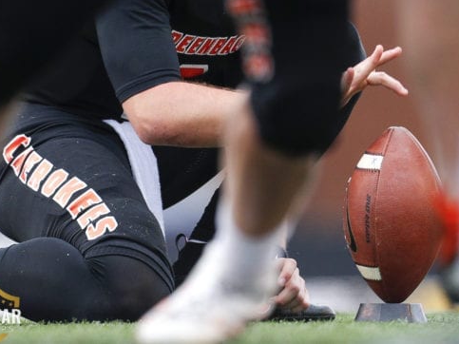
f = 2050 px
Prompt: Set the gripper width for the football @ (393, 214): how wide is it (m)?
Response: Approx. 0.16 m.

Prompt: Now find how far the football @ (393, 214) is from the black jersey @ (150, 34). In m, please.
Response: Approx. 0.51 m.

Prompt: How long would the football @ (393, 214) be if I held it up to a ruler (m)?
Response: Approx. 0.30 m.

